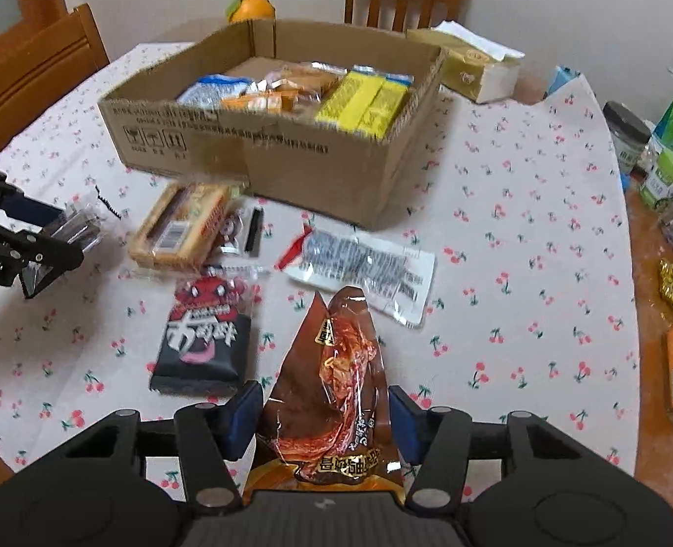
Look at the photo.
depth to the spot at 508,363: 21 centimetres
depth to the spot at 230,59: 39 centimetres
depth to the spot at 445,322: 23 centimetres
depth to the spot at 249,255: 25 centimetres
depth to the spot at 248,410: 11 centimetres
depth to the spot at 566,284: 25 centimetres
